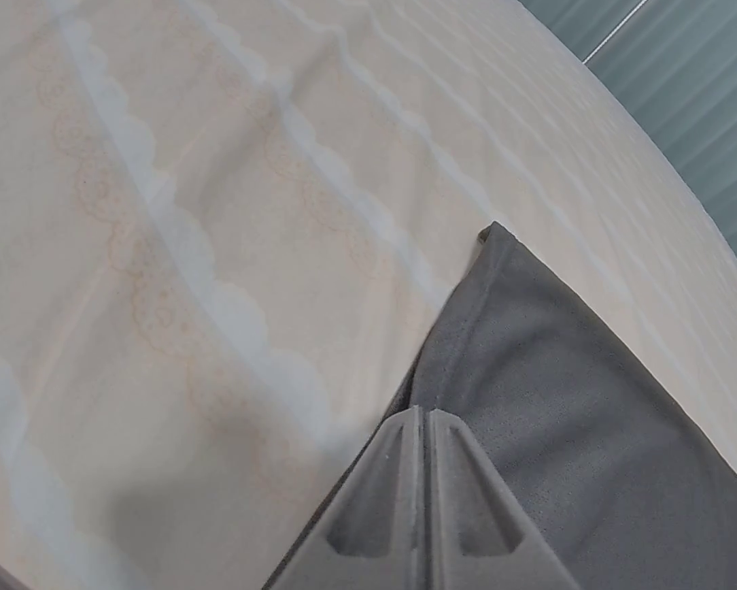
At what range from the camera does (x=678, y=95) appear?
35.18 inches

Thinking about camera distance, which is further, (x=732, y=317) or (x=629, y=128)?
(x=629, y=128)

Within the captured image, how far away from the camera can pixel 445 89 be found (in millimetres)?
244

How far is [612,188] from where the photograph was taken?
0.342 m

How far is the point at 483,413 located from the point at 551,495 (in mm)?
47

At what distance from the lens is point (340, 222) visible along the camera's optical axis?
5.75 inches

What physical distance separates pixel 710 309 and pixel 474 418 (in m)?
0.493

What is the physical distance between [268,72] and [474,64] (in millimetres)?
249

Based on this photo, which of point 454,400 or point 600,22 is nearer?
point 454,400

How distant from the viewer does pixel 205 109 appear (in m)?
0.136

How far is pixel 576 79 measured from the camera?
60.7 cm

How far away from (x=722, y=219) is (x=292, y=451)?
1.785m

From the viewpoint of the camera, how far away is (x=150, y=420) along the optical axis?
8.9 centimetres

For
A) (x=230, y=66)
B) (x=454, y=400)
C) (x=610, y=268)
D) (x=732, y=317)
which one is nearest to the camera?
(x=454, y=400)

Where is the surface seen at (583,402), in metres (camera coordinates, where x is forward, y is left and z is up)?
(0.152, -0.102, -0.056)

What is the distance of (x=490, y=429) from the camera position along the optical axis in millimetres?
123

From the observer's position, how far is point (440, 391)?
0.415ft

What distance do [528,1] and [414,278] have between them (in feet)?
5.383

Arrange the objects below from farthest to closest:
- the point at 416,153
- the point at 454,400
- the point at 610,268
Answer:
1. the point at 610,268
2. the point at 416,153
3. the point at 454,400

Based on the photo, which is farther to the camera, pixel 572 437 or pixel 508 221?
pixel 508 221

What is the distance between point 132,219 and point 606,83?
1613mm

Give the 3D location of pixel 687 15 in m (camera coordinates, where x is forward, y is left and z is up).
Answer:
(0.705, -1.160, 1.000)

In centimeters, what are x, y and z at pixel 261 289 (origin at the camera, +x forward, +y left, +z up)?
(12.0, 3.6, 0.1)
